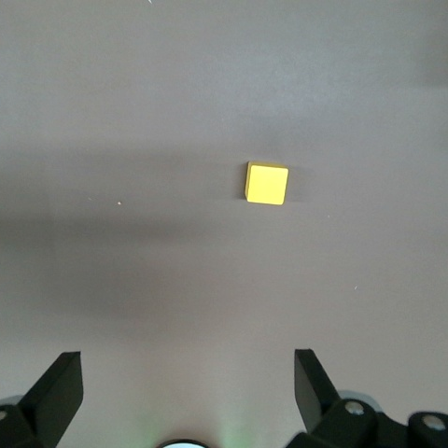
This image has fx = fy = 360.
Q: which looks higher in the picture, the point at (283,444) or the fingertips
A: The fingertips
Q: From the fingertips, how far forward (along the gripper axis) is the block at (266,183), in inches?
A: 13.1 inches
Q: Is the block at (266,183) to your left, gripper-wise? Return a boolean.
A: False
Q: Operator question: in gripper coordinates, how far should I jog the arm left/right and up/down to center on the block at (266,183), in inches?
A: Right 3.4 inches, up 3.1 inches
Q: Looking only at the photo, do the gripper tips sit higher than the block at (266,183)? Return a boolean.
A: False
